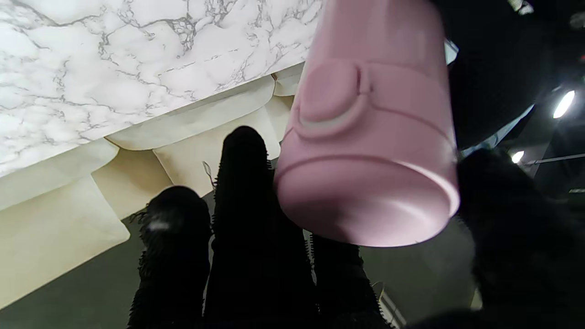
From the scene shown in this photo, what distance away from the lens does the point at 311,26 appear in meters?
0.429

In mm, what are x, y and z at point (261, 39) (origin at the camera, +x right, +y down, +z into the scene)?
(-37, -194, 376)

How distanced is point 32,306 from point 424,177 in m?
0.608

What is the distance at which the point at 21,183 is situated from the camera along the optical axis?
16.39 inches

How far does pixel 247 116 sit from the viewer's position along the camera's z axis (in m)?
0.687

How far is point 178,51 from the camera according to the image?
292mm

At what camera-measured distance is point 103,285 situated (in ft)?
1.508

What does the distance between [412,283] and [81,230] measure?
933mm

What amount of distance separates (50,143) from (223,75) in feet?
0.858

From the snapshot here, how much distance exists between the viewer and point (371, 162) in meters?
0.066

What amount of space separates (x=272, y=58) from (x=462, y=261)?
1059mm

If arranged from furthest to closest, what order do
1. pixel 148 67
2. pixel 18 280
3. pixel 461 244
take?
pixel 461 244 → pixel 18 280 → pixel 148 67

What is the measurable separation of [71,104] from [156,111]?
5.82 inches

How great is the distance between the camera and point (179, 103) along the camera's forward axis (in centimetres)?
44.0

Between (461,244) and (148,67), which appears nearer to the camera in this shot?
(148,67)

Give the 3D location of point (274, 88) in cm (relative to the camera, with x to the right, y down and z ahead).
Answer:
(-3.4, -23.5, 74.5)

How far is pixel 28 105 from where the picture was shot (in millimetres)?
240

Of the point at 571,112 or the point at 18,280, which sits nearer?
the point at 18,280

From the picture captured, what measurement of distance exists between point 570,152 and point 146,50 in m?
4.959

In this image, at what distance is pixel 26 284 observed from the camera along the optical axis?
403 mm

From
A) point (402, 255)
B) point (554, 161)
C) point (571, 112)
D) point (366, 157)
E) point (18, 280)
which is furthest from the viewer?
point (571, 112)

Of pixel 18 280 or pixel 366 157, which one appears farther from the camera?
pixel 18 280

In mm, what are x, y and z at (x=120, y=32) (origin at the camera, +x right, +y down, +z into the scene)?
(-146, -120, 219)
